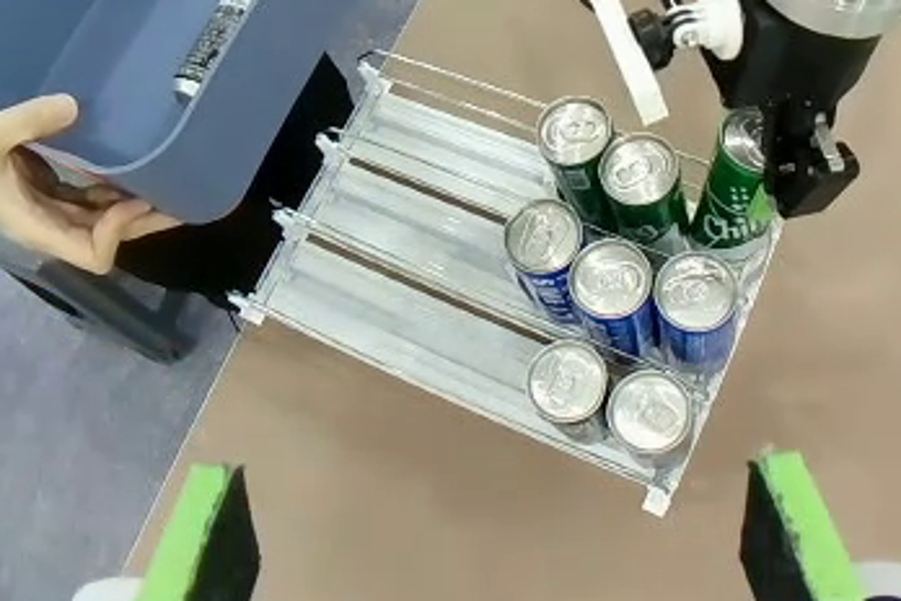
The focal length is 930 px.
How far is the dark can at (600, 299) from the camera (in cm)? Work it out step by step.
True size ≈ 4.8 cm
Opposite edges: (573, 301), (651, 296)
Apparent size = sqrt((651 - 573)^2 + (301 - 296)^2) = 78 px
Distance = focal length * true size / apparent size = 930 * 4.8 / 78 = 57.2 cm
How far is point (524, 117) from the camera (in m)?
0.784
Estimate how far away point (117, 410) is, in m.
1.720
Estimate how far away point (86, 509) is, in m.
1.643
